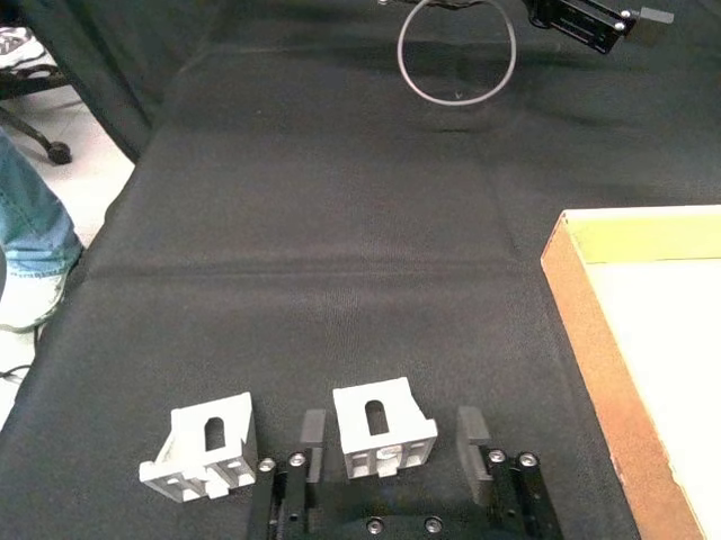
- camera range to the point at 215,260: 263 mm.
- closer to camera (the point at 17,109 vs the point at 602,381): The point at 602,381.
- the point at 17,109 to the point at 123,173 straight line: 595 mm.
- the point at 123,173 camera distance: 1361 mm.
- the point at 274,45 / the point at 215,260 distance: 260 mm.
- distance from camera to the point at 274,45: 418 mm.
